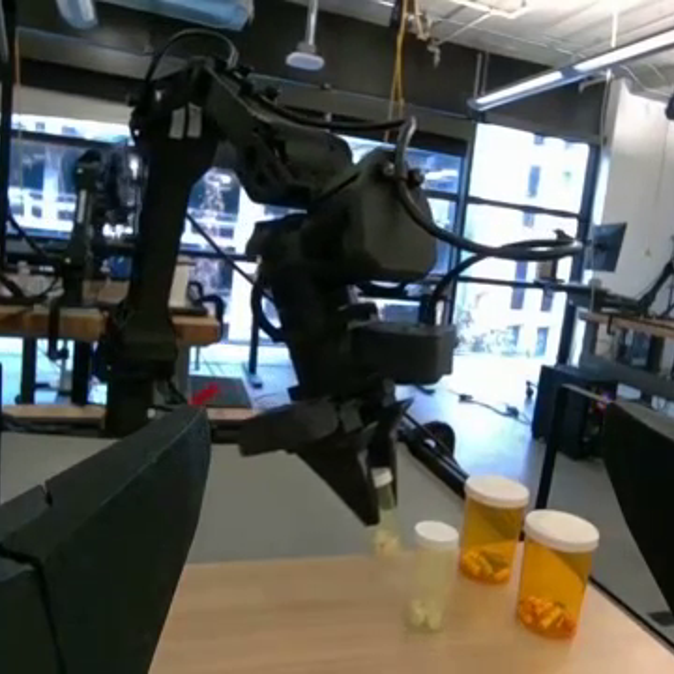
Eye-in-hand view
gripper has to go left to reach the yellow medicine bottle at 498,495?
No.
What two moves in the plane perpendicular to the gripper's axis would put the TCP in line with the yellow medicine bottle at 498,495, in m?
0.084 m to the right, 0.201 m down.
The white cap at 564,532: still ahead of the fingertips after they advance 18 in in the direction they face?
No.
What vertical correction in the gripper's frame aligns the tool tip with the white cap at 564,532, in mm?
200 mm down.
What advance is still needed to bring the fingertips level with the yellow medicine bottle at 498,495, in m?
0.269 m.
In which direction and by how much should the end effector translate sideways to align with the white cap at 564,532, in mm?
117 mm to the right.
